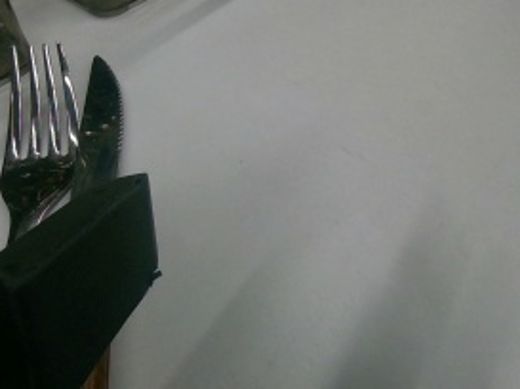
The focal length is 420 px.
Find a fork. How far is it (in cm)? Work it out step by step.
Pixel: (37, 166)
Opposite edges: (5, 141), (77, 147)
Apparent size = sqrt((77 - 5)^2 + (147 - 141)^2) = 72 px
Real size ≈ 2.5 cm
Depth = focal length * real size / apparent size = 420 * 2.5 / 72 = 14.6 cm
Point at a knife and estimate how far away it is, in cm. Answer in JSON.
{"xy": [96, 163], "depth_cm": 14.6}
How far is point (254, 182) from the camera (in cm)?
15.5
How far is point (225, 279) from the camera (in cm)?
13.1
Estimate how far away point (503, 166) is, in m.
0.178
